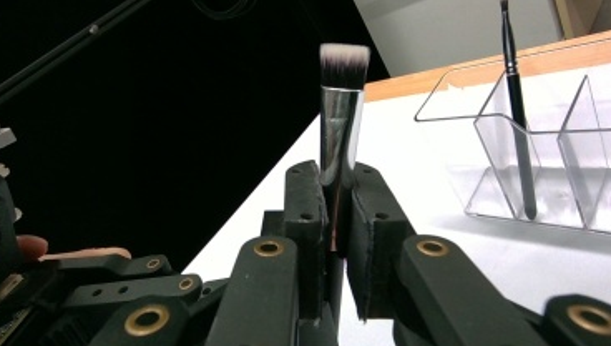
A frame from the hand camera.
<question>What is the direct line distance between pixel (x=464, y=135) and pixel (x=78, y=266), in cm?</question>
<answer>~22.1 cm</answer>
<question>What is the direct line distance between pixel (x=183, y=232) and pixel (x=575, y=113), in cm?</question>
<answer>~128.5 cm</answer>
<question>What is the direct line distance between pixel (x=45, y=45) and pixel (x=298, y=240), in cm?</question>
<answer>~126.3 cm</answer>
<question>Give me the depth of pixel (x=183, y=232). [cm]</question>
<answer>~131.6 cm</answer>
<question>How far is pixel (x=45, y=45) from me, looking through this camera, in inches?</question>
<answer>~40.1 in</answer>
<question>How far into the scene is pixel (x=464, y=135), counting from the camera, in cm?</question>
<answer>~23.5 cm</answer>
